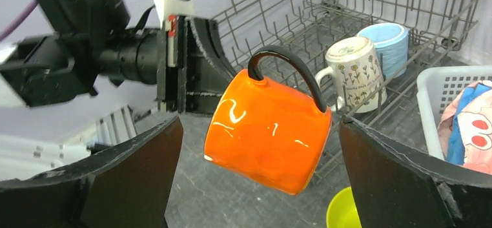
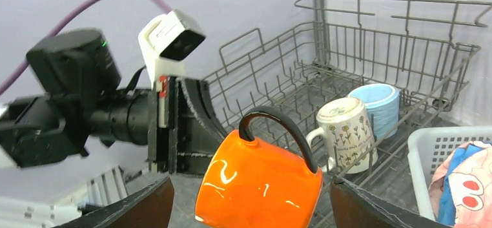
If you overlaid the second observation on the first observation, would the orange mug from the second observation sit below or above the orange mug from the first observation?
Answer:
Below
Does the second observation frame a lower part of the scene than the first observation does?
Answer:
No
